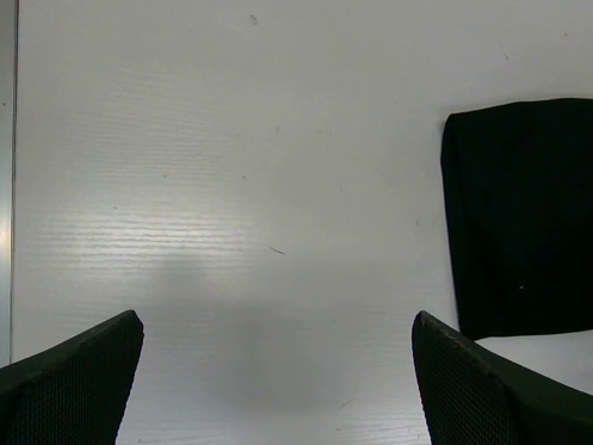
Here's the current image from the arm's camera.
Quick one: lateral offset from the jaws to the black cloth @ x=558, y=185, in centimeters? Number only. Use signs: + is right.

23.1

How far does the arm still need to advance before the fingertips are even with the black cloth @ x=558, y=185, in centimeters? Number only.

22.5

